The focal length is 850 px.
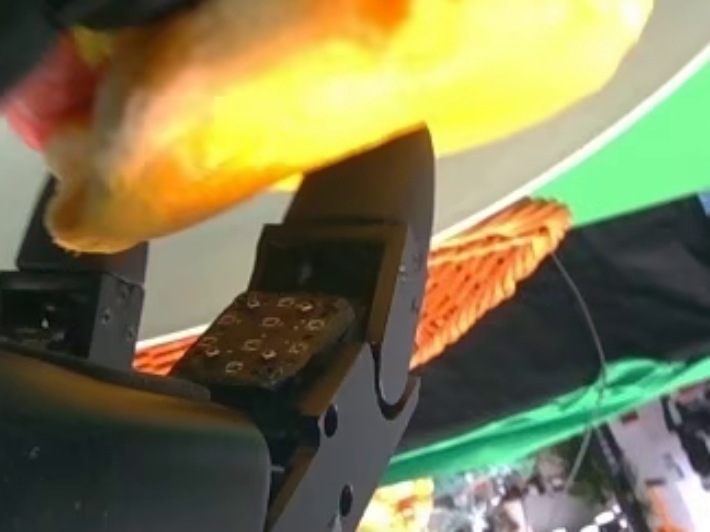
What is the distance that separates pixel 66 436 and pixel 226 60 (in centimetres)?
5.3

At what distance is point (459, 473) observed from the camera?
101.2cm

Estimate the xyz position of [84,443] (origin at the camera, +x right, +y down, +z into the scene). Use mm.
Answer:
(-20, 13, 64)

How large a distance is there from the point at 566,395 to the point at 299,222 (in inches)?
36.19

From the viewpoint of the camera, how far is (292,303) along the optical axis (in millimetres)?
116

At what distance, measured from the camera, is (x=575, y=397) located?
1.018 m

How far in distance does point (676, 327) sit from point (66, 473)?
1094 mm

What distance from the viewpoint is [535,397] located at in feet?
3.232

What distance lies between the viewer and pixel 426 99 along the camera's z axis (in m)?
0.120

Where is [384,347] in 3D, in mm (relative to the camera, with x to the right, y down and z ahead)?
(4, 11, 114)

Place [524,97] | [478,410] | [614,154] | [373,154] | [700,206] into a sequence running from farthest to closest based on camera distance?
[700,206]
[478,410]
[614,154]
[524,97]
[373,154]

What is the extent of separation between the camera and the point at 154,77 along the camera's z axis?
99mm

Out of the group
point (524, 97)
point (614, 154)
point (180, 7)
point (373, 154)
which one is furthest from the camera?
point (614, 154)

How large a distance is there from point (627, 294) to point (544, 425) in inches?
7.50

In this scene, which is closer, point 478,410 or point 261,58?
point 261,58

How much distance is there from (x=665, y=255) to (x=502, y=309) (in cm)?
24.8

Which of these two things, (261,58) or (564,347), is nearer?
(261,58)

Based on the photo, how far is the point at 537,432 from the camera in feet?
3.478

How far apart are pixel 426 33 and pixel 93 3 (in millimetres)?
49

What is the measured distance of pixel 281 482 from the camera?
0.317 feet

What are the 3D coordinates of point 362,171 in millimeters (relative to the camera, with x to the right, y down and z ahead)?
(1, -14, 123)

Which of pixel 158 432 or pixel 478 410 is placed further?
pixel 478 410

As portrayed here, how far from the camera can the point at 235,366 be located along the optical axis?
106mm
